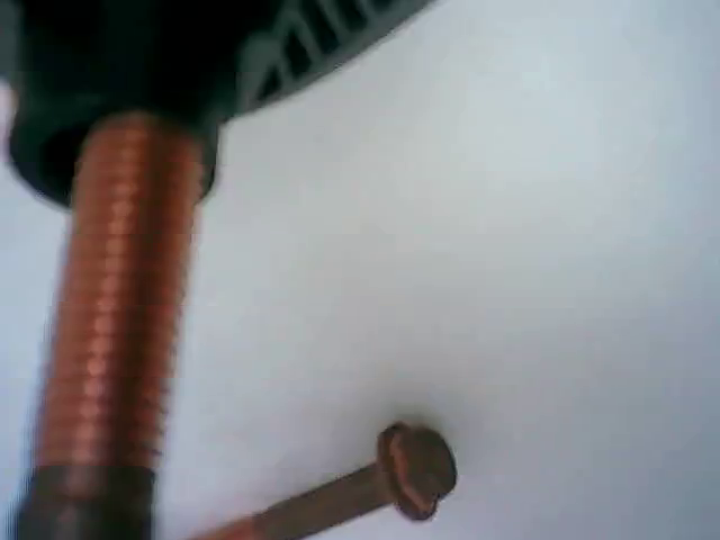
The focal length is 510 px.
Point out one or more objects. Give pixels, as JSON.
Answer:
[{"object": "held bolt", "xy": [113, 293]}, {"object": "loose bolts", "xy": [372, 484]}]

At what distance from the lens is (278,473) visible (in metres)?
0.171

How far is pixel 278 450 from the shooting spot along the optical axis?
6.77 inches
